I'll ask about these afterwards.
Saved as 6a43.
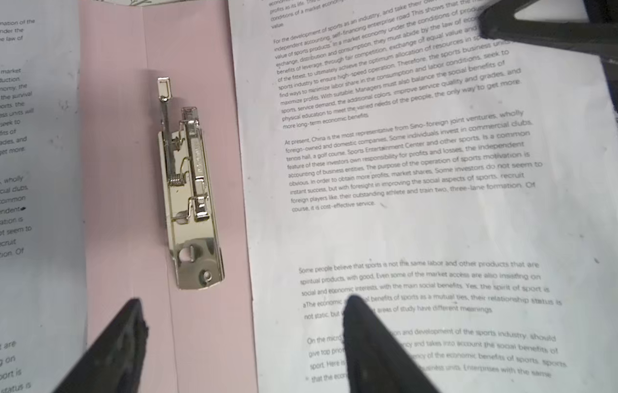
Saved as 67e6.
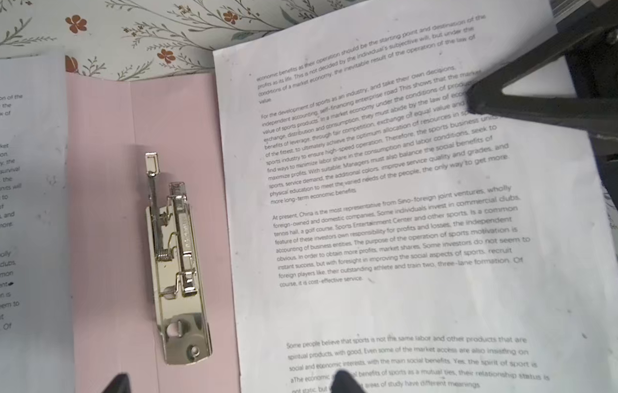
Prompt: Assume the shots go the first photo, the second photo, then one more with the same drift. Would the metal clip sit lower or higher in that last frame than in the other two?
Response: lower

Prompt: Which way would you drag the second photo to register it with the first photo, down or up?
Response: up

